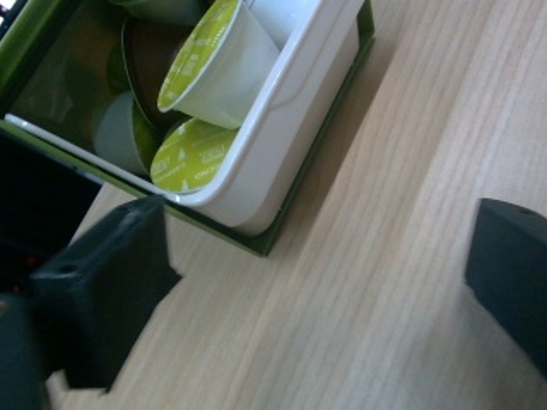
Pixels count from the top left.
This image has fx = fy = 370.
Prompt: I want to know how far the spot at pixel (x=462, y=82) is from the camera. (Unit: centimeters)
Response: 15.1 cm, roughly.

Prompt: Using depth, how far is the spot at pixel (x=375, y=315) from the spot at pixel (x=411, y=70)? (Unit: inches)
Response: It's about 4.6 in.

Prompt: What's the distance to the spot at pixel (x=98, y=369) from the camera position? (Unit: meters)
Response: Looks like 0.068 m.

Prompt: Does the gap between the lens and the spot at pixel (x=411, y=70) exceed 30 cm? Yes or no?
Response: No

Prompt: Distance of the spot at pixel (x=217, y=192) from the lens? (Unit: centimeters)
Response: The spot at pixel (x=217, y=192) sits about 12.6 cm away.

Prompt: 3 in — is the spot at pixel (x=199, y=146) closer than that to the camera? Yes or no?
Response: No

